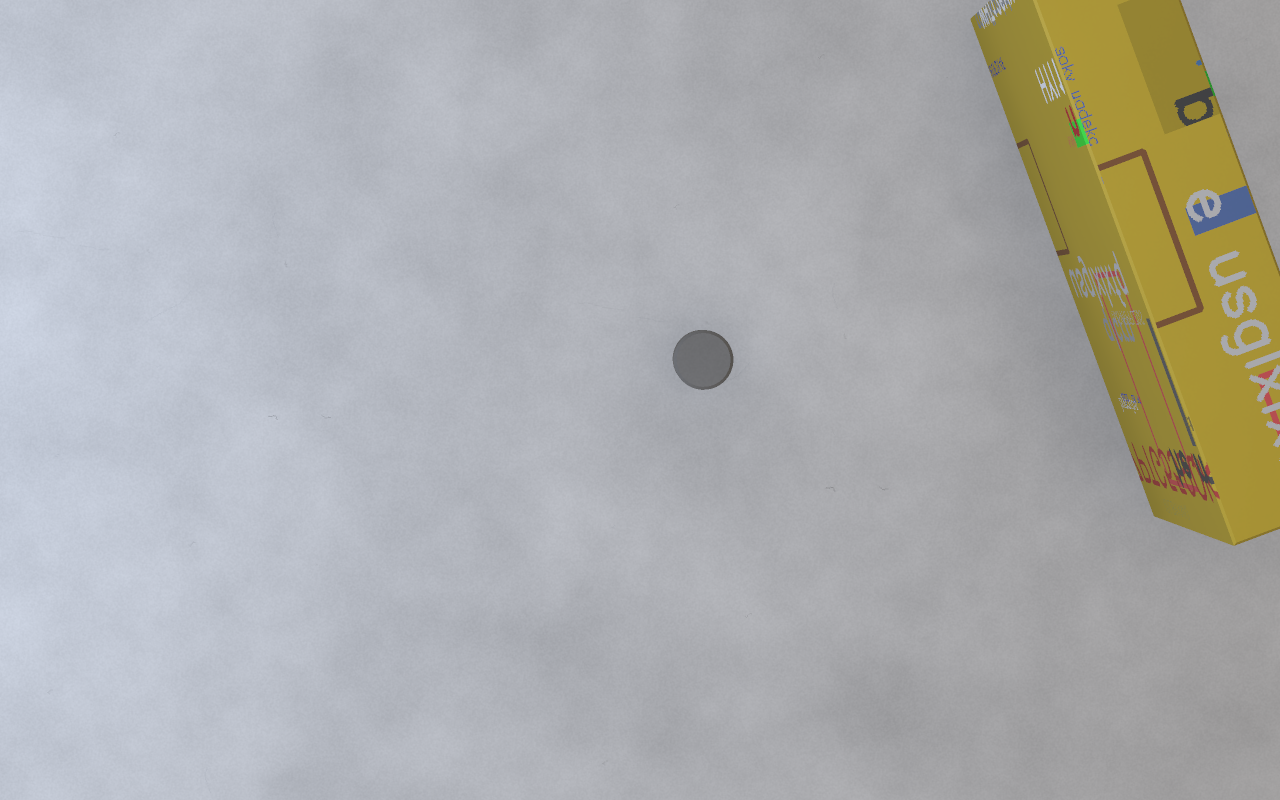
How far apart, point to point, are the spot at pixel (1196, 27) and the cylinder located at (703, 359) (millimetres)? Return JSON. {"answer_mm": 199}
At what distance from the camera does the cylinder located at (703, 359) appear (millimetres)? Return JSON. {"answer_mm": 684}
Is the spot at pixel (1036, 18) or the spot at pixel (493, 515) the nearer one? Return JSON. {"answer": "spot at pixel (1036, 18)"}
